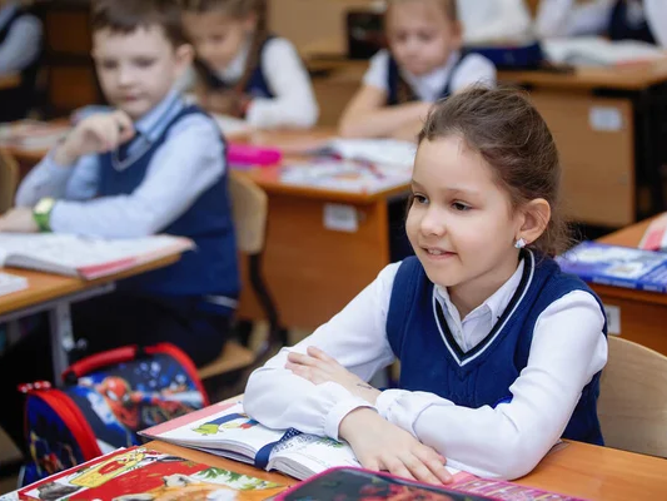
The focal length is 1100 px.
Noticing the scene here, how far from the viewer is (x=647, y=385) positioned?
1671 mm

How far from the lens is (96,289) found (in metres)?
2.39

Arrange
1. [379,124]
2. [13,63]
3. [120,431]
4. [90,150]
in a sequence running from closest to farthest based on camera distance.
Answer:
[120,431] < [90,150] < [379,124] < [13,63]

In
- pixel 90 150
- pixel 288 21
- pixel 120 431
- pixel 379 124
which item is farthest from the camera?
pixel 288 21

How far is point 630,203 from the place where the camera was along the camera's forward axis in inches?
178

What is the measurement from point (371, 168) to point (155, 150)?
0.74m

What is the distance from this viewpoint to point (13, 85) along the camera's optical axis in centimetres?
592

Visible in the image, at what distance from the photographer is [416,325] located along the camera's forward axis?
1.66 metres

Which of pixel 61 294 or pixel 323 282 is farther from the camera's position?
pixel 323 282

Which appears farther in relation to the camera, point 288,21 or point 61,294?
point 288,21

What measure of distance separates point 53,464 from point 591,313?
1044mm

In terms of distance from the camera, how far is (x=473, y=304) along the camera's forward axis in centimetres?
163

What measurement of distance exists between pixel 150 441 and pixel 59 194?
1.65 meters

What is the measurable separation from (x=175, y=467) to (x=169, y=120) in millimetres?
1589

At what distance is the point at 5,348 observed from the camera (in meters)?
2.78

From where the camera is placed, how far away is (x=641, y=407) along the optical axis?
5.54 ft

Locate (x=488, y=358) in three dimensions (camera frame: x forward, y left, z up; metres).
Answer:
(1.58, -0.22, -0.15)

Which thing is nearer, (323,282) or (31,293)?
(31,293)

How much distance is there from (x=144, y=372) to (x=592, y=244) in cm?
98

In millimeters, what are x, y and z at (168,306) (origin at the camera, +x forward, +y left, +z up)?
(2659, 399, -135)

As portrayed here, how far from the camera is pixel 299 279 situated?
11.2 feet

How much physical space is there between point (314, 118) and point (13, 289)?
7.13 feet

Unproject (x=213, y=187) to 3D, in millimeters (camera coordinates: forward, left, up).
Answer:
(2800, 306, 161)
